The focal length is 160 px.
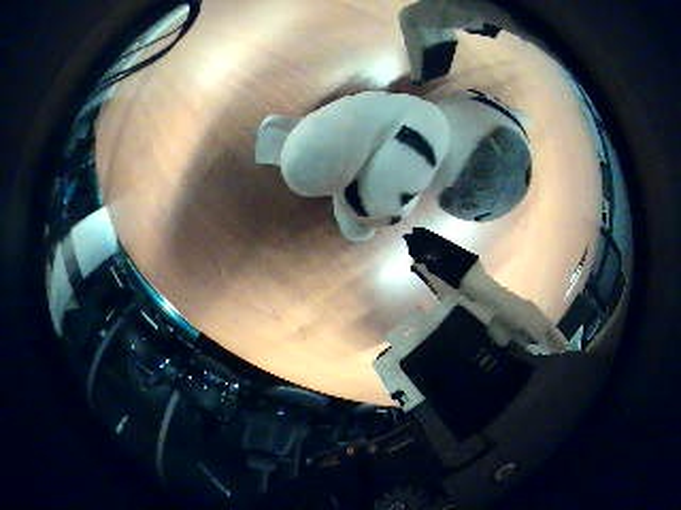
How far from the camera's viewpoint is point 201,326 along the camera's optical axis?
15.4cm

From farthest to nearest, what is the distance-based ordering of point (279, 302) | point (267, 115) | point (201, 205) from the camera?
point (279, 302), point (201, 205), point (267, 115)

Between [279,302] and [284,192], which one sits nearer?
[284,192]

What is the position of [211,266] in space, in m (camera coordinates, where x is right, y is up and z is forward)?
(-0.103, -0.013, 0.110)

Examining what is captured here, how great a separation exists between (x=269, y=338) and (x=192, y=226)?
0.435ft

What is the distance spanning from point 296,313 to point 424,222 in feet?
0.40

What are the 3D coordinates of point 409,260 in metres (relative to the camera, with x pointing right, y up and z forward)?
(0.050, -0.006, 0.104)

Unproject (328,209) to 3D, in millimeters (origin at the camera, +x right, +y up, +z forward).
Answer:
(-5, 24, 90)

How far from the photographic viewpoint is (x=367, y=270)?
0.11 m

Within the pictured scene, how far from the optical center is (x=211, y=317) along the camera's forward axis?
0.467 feet

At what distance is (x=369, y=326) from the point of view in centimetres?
13.5

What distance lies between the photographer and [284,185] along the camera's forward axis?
3.29 inches

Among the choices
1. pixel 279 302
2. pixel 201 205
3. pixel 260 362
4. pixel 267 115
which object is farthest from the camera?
pixel 260 362

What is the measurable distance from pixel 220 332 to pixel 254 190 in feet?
0.59

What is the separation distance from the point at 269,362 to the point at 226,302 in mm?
115

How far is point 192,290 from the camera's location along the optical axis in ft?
0.41

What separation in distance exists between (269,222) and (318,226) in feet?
0.10

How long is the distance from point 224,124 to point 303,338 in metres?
0.19

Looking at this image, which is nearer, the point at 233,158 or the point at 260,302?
the point at 233,158

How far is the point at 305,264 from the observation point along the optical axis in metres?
0.11

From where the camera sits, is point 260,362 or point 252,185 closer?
point 252,185

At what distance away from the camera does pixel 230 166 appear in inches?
3.00

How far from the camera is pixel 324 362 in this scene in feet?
0.56
